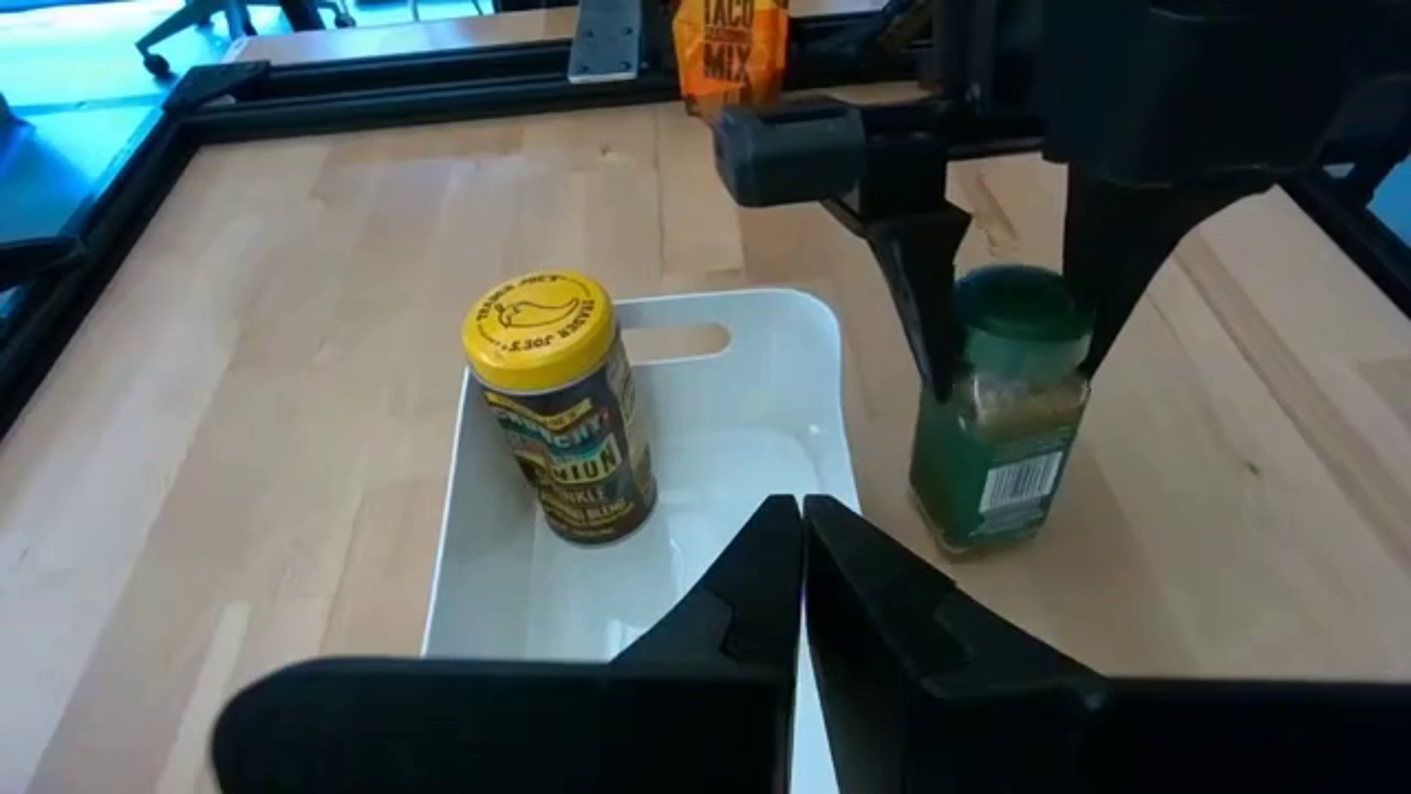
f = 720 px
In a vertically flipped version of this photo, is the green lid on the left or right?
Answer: Right
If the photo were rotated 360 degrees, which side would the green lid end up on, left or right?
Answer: Right
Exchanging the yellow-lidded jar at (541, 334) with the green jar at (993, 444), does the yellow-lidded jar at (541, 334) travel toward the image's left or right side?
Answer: Right
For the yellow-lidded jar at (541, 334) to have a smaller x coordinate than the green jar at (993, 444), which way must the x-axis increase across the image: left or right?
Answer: Right
